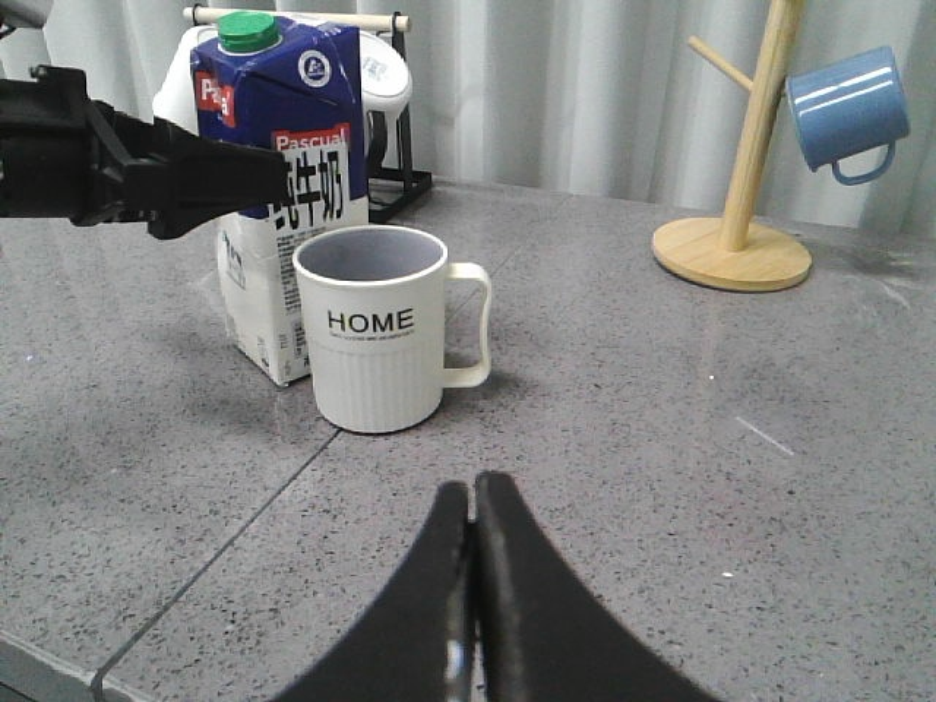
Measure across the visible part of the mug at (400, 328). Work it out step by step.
True size ≈ 11.5 cm
Opposite edges: (384, 225), (415, 423)
Size in the image = √((415 − 384)² + (423 − 225)²) = 200 px
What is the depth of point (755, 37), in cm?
66.3
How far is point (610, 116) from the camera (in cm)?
75.2
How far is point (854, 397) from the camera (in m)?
0.44
